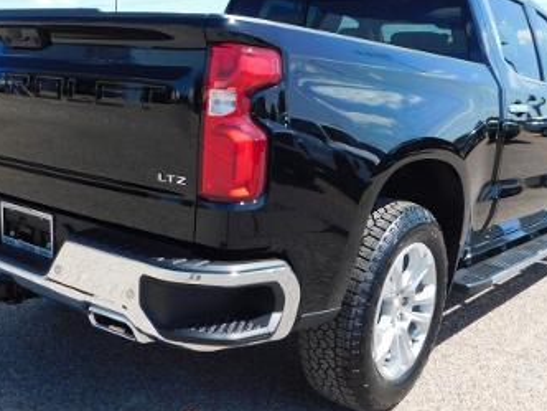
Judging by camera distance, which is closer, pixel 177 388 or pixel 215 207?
pixel 215 207

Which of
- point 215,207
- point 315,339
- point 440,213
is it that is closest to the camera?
point 215,207

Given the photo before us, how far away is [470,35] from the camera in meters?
3.64

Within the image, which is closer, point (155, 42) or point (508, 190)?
point (155, 42)

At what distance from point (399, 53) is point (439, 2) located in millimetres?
1035

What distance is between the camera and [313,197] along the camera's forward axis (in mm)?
2433

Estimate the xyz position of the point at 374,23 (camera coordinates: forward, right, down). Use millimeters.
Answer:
(3861, 543, -973)

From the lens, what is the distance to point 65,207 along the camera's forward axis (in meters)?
2.65

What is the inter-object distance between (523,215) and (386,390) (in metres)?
1.80

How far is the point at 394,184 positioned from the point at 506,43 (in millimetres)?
1404

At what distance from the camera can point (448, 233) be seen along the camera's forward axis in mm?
3425

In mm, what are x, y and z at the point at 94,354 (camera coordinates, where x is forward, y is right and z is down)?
(3451, -839, 691)

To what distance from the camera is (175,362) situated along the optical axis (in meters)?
3.43

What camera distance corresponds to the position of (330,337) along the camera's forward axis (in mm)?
2747

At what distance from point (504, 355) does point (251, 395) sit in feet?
4.50

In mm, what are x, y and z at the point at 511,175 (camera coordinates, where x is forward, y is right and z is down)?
(3906, 1264, -161)

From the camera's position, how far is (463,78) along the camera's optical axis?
3.26 metres

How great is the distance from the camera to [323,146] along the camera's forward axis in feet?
7.96

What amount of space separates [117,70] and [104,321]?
83cm

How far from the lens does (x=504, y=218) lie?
4.03 m

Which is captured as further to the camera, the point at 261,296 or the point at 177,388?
the point at 177,388

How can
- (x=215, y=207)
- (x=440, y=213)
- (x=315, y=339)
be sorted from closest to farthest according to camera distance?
(x=215, y=207) < (x=315, y=339) < (x=440, y=213)

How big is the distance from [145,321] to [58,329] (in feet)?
5.27
